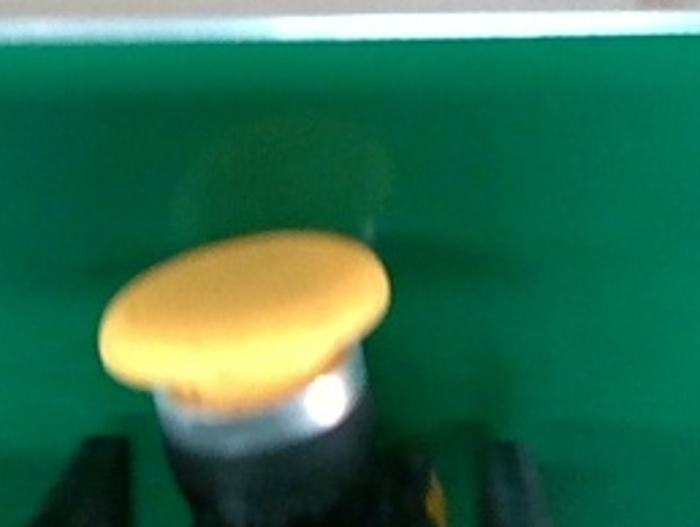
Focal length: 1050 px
Query: I'd like to know the width of the yellow button. Use centimetres. Answer in a sentence.
Result: The estimated width of the yellow button is 3.7 cm.
Query: please estimate depth for the yellow button
Use centimetres. Answer in a sentence.
Result: From where the picture was taken, the yellow button is about 13.1 cm away.
